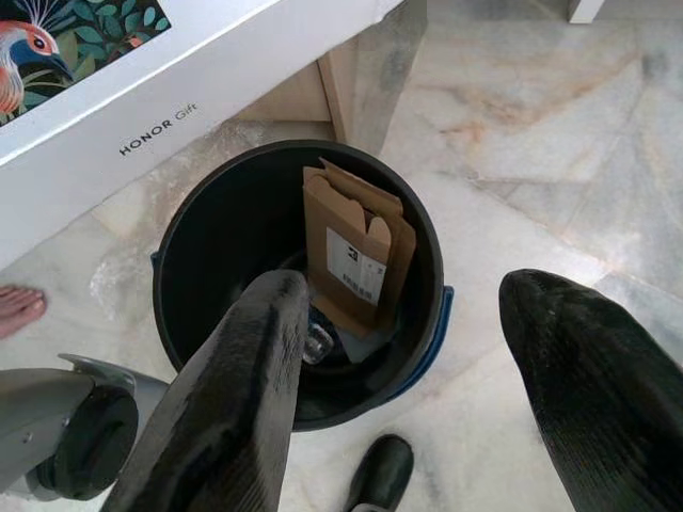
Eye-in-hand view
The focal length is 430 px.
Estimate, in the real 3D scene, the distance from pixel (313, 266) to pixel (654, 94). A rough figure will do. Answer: Approx. 24 in.
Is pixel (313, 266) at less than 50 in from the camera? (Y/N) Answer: Y.
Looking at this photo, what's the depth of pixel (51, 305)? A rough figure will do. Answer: Approx. 31 in.
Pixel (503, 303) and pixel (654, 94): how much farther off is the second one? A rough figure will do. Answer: Approx. 23 in.
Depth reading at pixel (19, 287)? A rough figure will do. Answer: Approx. 31 in.
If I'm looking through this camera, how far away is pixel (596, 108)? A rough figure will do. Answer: Approx. 28 in.
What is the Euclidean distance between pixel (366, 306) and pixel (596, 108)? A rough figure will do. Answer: Approx. 20 in.
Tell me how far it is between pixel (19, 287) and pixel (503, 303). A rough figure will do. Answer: Approx. 36 in.
